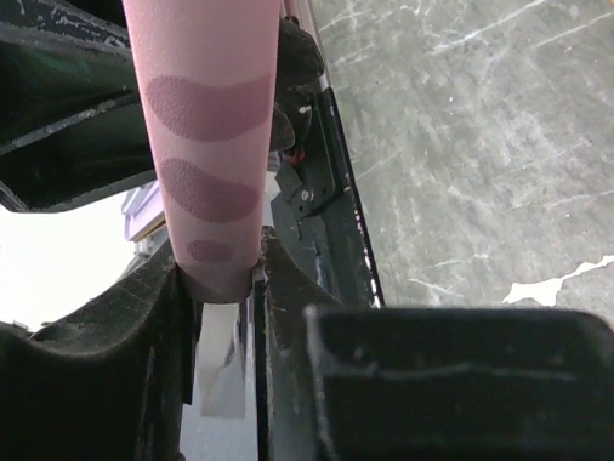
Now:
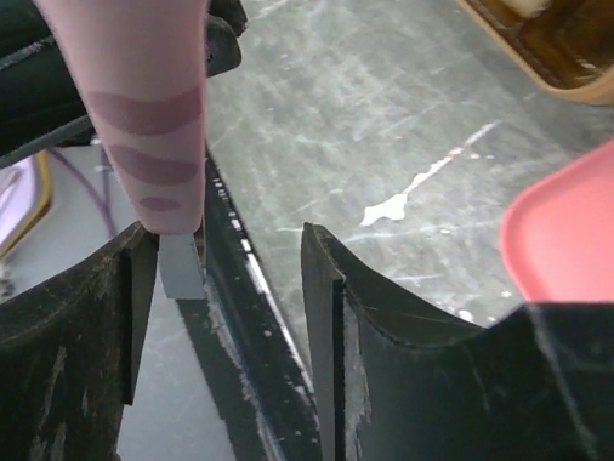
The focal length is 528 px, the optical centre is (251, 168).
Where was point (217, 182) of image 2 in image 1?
[357, 215]
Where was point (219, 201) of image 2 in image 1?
[354, 234]
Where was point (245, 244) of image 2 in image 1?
[373, 284]
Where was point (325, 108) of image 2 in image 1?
[486, 164]
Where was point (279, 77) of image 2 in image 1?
[442, 120]
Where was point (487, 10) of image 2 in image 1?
out of view
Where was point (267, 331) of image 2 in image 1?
hidden
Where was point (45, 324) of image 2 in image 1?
on the gripper
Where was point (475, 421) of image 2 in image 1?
on the gripper
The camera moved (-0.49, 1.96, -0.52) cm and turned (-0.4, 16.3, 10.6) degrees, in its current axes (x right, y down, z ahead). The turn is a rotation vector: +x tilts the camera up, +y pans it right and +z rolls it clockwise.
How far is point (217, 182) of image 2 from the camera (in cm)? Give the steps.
Match in image 1: (357, 215)
Lens distortion: small
With the camera's turn undone = (357, 215) rotated by (0.4, -16.3, -10.6) degrees = (212, 204)
Shift in y = 204 - 182 = 22 px
Pixels from centre = 204 - 168 = 36 px
Depth = (focal length × move down - pixels from centre × move ahead) / shift = (528 × 1.96 - 36 × (-0.52)) / 22 = (1034.88 - (-18.72)) / 22 = 1053.6 / 22 = 47.9 cm
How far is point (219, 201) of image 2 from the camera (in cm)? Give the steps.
Match in image 1: (354, 234)
Lens distortion: small
With the camera's turn undone = (354, 234) rotated by (0.4, -16.3, -10.6) degrees = (213, 223)
Shift in y = 223 - 201 = 22 px
Pixels from centre = 223 - 168 = 55 px
Depth = (focal length × move down - pixels from centre × move ahead) / shift = (528 × 1.96 - 55 × (-0.52)) / 22 = (1034.88 - (-28.6)) / 22 = 1063.48 / 22 = 48.3 cm
